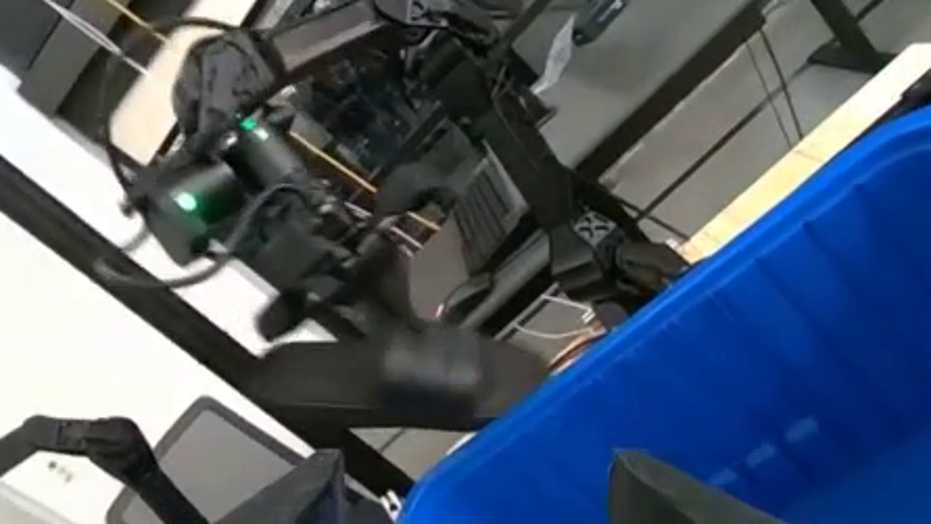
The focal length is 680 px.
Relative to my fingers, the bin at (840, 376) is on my right.
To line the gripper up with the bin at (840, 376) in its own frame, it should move 271 mm to the right and 115 mm down.
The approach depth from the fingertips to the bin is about 328 mm.
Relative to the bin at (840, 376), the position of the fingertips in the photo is lower.
